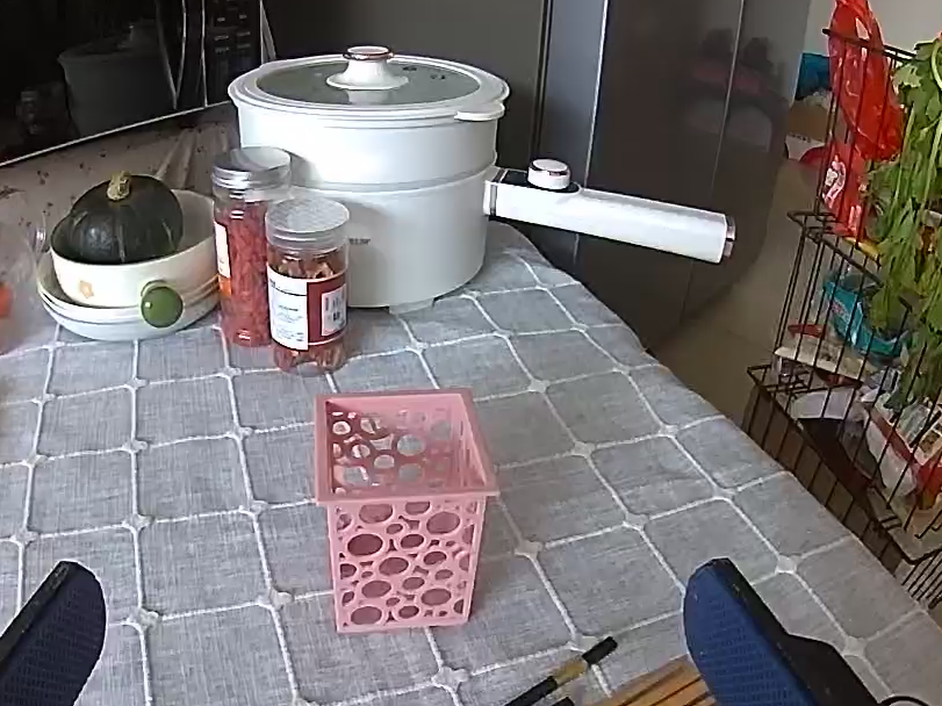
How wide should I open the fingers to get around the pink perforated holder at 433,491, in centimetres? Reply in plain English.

To fit around the pink perforated holder at 433,491, the fingers should spread 6.9 cm.

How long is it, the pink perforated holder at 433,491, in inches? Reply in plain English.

In the real world, the longest dimension of the pink perforated holder at 433,491 is about 4.7 in.

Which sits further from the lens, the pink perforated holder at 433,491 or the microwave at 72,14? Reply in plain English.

In this photo, of the microwave at 72,14 and the pink perforated holder at 433,491, the more distant one is the microwave.

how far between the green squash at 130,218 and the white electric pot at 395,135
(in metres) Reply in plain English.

The distance separating the green squash at 130,218 and the white electric pot at 395,135 is roughly 0.219 m.

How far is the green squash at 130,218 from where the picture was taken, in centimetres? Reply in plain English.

Measured from the camera, the green squash at 130,218 is 53.3 cm away.

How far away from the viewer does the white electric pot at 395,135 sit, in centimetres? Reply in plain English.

The depth of the white electric pot at 395,135 is 50.1 cm.

